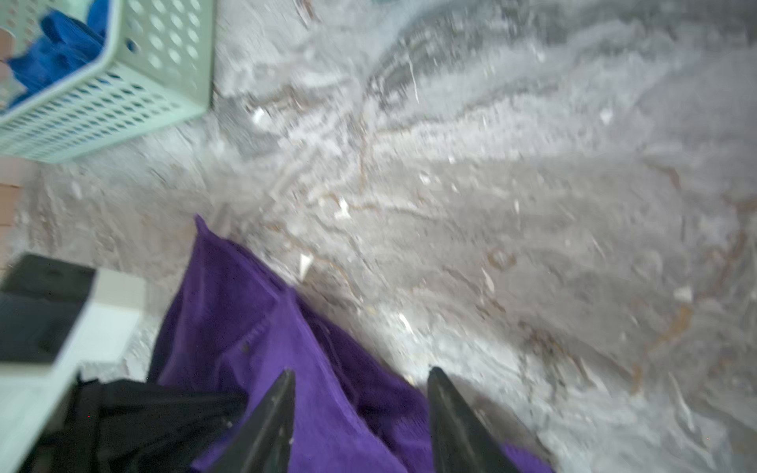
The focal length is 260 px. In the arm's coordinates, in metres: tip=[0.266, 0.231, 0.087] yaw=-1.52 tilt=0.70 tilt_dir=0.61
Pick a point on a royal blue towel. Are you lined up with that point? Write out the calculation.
Royal blue towel: pixel (69, 43)
Spot straight below the gripper: (409, 332)
Error right in the picture ≈ -0.322 m
Error up in the picture ≈ 0.245 m
Picture right, in the arm's axes = (cos(yaw), sin(yaw)) = (cos(-1.52), sin(-1.52)) = (0.051, -0.999)
Picture up, in the arm's axes = (-sin(yaw), cos(yaw)) = (0.999, 0.051)
Move = error right · picture right + error up · picture up = -0.322 · (0.051, -0.999) + 0.245 · (0.999, 0.051) = (0.228, 0.334) m
New position = tip + move = (0.266, 0.231) + (0.228, 0.334) = (0.494, 0.565) m
Distance to move = √(0.228² + 0.334²) = 0.404 m
Lined up (within 0.02 m)? 0.404 ≥ 0.02, so no
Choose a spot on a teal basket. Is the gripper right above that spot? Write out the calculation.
Teal basket: pixel (143, 89)
Spot straight below the gripper: (409, 332)
Error right in the picture ≈ -0.198 m
Error up in the picture ≈ 0.169 m
Picture right, in the arm's axes = (cos(yaw), sin(yaw)) = (cos(-1.52), sin(-1.52)) = (0.051, -0.999)
Picture up, in the arm's axes = (-sin(yaw), cos(yaw)) = (0.999, 0.051)
Move = error right · picture right + error up · picture up = -0.198 · (0.051, -0.999) + 0.169 · (0.999, 0.051) = (0.159, 0.206) m
New position = tip + move = (0.266, 0.231) + (0.159, 0.206) = (0.425, 0.437) m
Distance to move = √(0.159² + 0.206²) = 0.260 m
Lined up (within 0.02 m)? 0.260 ≥ 0.02, so no
